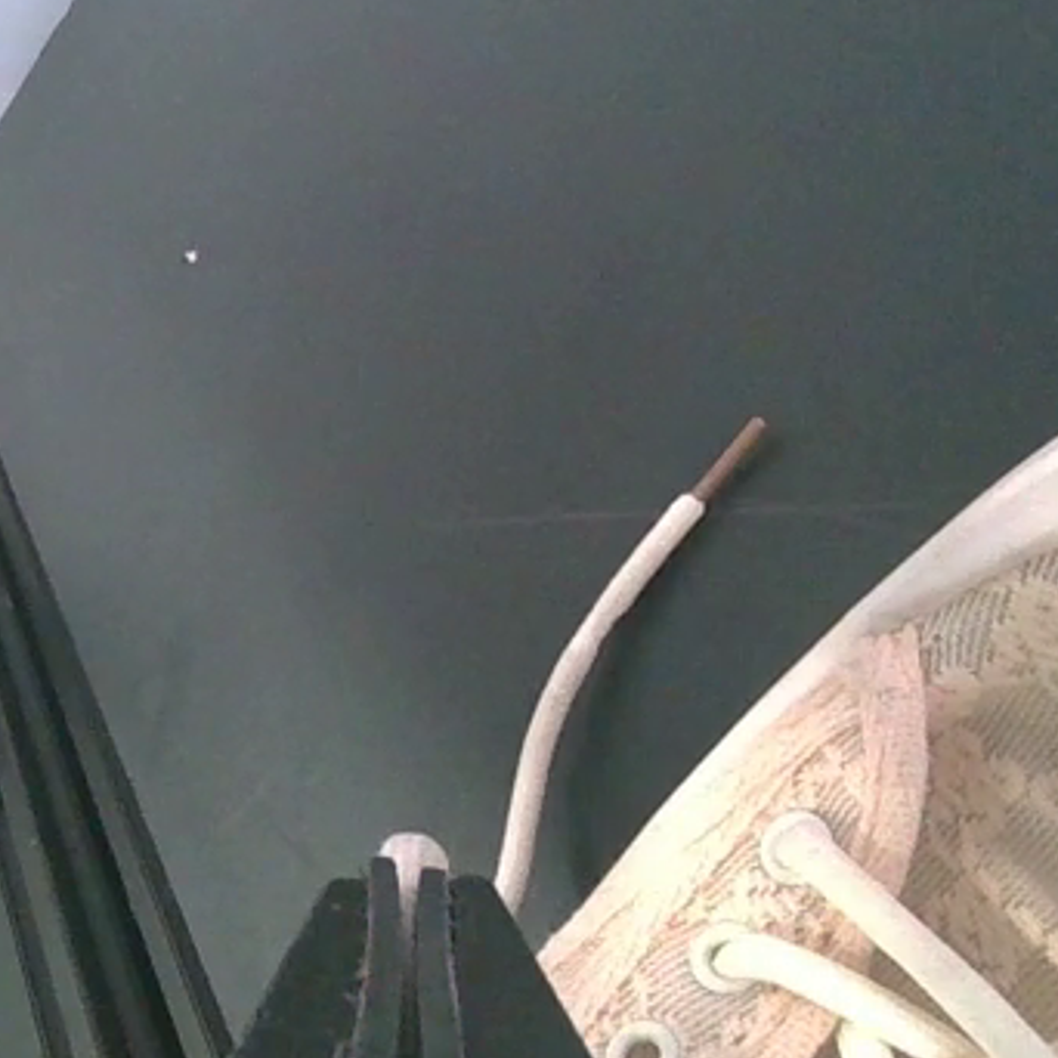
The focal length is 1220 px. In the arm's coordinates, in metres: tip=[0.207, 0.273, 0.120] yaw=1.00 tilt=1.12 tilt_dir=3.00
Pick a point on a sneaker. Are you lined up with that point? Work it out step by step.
Sneaker: at (982, 985)
Going straight down, the gripper lands at: (772, 1011)
Gap right in the image ≈ 0.022 m
Gap up in the image ≈ 0.000 m
Image right, in the arm's axes = (cos(yaw), sin(yaw)) = (cos(1.00), sin(1.00)) = (0.540, 0.841)
Image up, in the arm's axes = (-sin(yaw), cos(yaw)) = (-0.841, 0.540)
Move = gap right · image right + gap up · image up = 0.022 · (0.540, 0.841) + 0.000 · (-0.841, 0.540) = (0.012, 0.019) m
Target = tip + move = (0.207, 0.273) + (0.012, 0.019) = (0.219, 0.292) m
Length of the move = √(0.012² + 0.019²) = 0.022 m
Lined up (within 0.02 m)? 0.022 ≥ 0.02, so no
